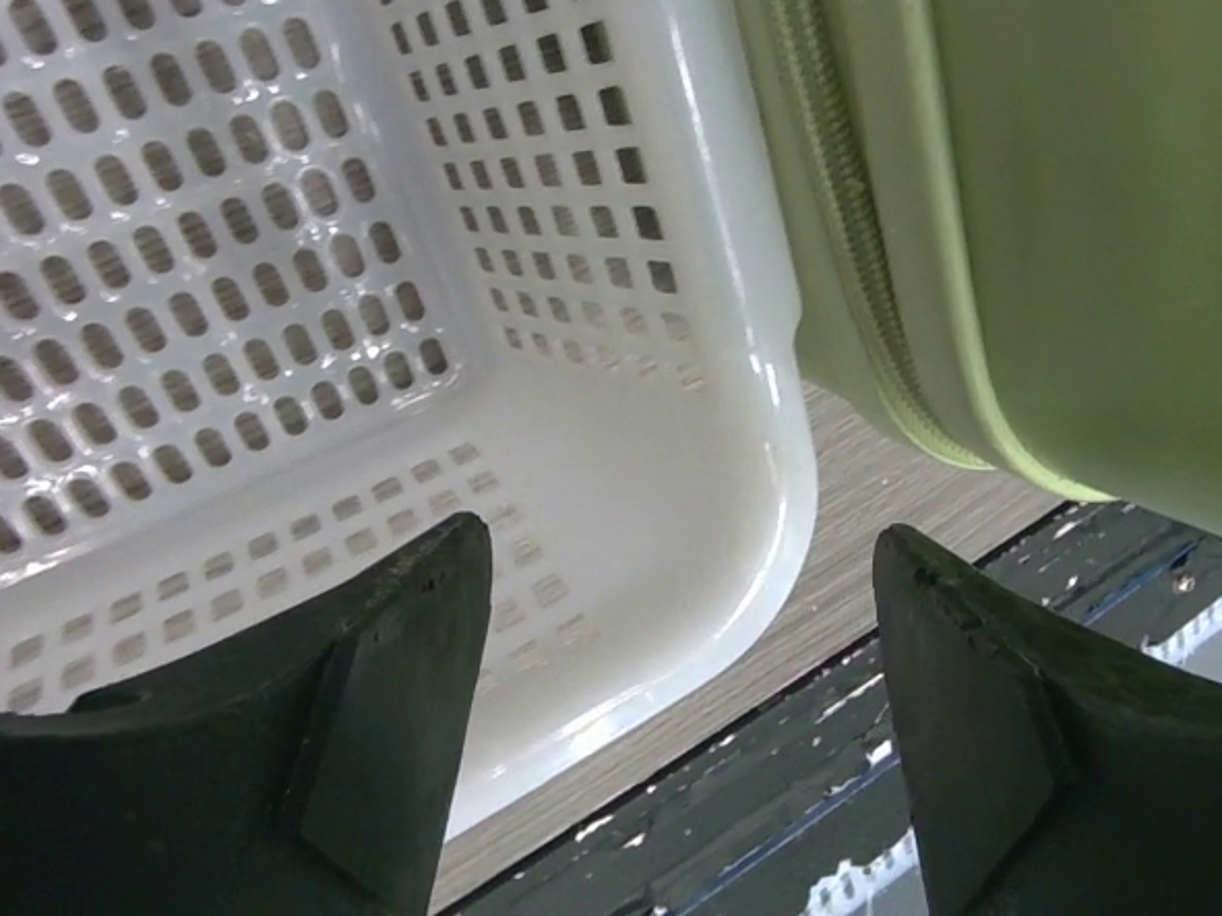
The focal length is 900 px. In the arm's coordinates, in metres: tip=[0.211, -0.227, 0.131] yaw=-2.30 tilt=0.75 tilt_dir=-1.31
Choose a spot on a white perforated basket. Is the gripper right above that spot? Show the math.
White perforated basket: at (309, 269)
Where the gripper would land: (514, 408)
Error right in the image ≈ -0.044 m
Error up in the image ≈ 0.036 m
Image right, in the arm's axes = (cos(yaw), sin(yaw)) = (cos(-2.30), sin(-2.30)) = (-0.666, -0.746)
Image up, in the arm's axes = (-sin(yaw), cos(yaw)) = (0.746, -0.666)
Move = error right × image right + error up × image up = -0.044 × (-0.666, -0.746) + 0.036 × (0.746, -0.666) = (0.056, 0.009) m
New position = tip + move = (0.211, -0.227) + (0.056, 0.009) = (0.267, -0.218) m
Length of the move = √(0.056² + 0.009²) = 0.057 m
Lined up (within 0.02 m)? 0.057 ≥ 0.02, so no
